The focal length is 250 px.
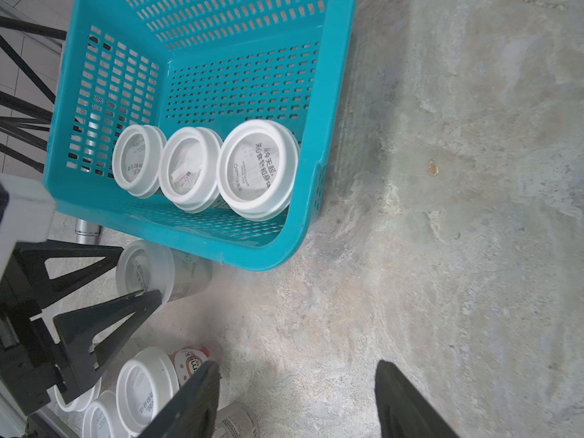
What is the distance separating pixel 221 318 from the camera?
29.0cm

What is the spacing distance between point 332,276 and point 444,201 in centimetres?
11.2

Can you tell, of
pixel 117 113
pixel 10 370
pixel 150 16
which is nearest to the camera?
pixel 10 370

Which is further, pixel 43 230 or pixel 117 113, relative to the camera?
pixel 117 113

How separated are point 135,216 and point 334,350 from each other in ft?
0.69

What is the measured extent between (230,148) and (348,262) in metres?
0.14

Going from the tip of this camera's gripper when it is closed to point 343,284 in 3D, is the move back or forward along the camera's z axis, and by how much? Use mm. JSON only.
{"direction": "forward", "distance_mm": 134}

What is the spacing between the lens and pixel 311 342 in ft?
0.77

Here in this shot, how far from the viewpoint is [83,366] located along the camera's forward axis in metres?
0.20

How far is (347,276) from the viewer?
0.739 ft

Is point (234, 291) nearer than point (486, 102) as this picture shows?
No

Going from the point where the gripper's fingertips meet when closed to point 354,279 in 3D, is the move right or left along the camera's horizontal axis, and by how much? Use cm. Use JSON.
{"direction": "right", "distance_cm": 5.5}

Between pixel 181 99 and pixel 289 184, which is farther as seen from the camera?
pixel 181 99

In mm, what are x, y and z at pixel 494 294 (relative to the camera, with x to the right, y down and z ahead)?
(148, 51, 173)

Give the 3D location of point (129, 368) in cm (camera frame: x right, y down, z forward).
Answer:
(-15.8, 13.5, 23.7)

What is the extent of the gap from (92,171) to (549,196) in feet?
1.54

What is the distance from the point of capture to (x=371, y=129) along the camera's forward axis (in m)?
0.23

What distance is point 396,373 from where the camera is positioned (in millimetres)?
81

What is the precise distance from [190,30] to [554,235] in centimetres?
41.6

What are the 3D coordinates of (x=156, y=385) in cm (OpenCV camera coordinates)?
(-12.1, 13.8, 21.6)

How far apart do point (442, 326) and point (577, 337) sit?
7.5 centimetres

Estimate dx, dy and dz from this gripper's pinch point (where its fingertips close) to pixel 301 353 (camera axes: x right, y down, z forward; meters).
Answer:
(0.007, 0.069, 0.144)

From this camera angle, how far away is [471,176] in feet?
0.62

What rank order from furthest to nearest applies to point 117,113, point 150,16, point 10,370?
point 117,113 → point 150,16 → point 10,370

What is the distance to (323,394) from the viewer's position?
0.22m

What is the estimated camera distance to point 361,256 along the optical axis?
0.726ft

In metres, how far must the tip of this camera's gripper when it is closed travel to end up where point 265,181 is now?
0.13
